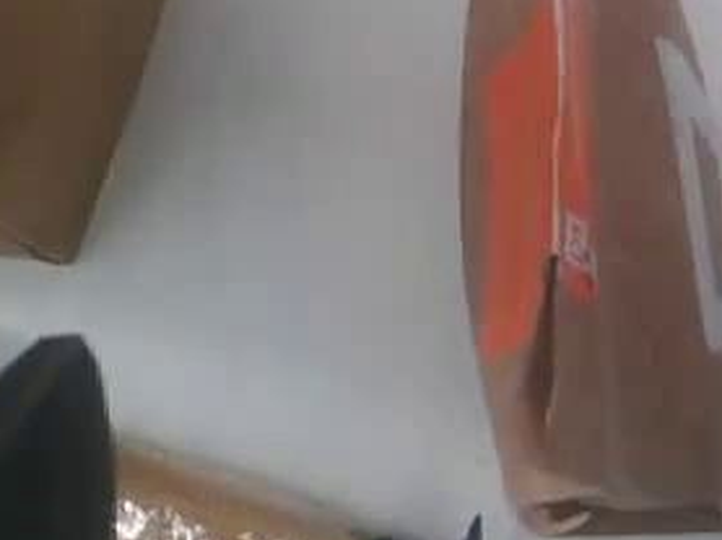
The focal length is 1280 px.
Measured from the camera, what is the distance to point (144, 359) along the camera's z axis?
0.38 meters

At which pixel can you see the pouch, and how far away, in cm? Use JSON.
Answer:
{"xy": [598, 211], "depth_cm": 21.1}

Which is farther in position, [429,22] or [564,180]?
[429,22]

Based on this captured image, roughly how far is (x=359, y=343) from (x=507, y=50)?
0.457ft

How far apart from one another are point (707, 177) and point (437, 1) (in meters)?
0.16

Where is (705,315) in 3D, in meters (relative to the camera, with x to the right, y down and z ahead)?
(0.066, 0.009, 0.247)

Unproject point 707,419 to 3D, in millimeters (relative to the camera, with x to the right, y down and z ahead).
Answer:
(64, 27, 242)

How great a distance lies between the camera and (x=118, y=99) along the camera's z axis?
1.283ft

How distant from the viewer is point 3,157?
0.34 m

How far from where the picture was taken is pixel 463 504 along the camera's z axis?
362mm

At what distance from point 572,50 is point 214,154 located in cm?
20.3

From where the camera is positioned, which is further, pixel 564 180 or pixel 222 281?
pixel 222 281

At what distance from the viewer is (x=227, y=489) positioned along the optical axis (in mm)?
363

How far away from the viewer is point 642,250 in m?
0.23

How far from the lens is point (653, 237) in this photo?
0.783 feet

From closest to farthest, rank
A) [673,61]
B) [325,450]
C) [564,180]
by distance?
1. [564,180]
2. [673,61]
3. [325,450]

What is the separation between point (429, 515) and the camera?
14.27 inches

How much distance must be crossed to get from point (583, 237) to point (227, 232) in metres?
0.20
